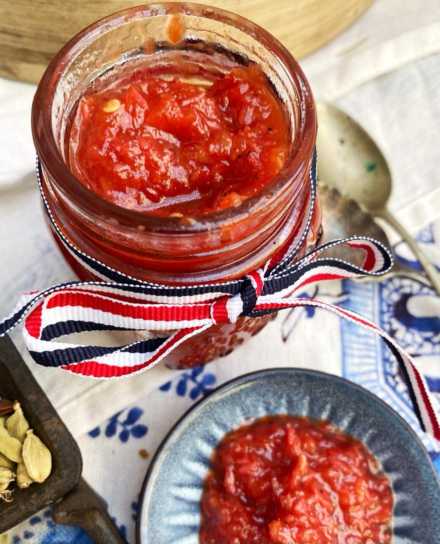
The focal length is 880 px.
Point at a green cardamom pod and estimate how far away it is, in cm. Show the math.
Pixel: (36, 457)
Opposite edges: (29, 430), (43, 481)
Apparent size = sqrt((43 - 29)^2 + (481 - 430)^2) = 53 px
Real size: about 1.6 cm
Distance = focal length * real size / apparent size = 880 * 1.6 / 53 = 26.6 cm
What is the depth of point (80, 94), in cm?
23.1
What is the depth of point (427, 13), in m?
0.338
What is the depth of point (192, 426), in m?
0.276
